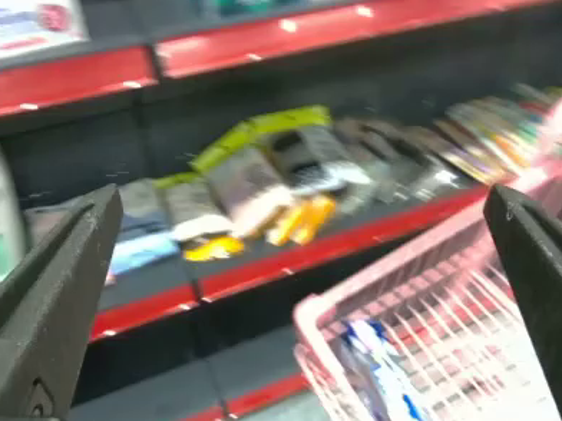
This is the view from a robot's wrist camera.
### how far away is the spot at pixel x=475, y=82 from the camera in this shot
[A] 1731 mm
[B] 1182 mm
[B]

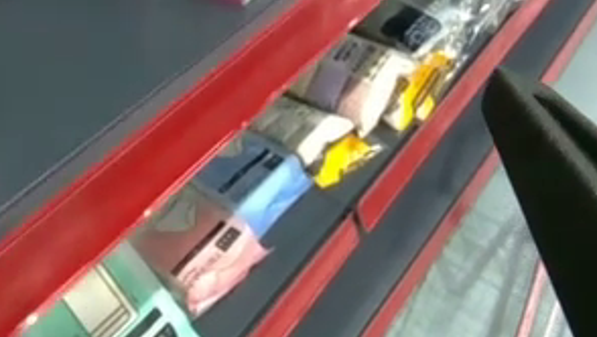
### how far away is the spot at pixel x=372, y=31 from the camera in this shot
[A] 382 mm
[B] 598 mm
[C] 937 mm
[C]

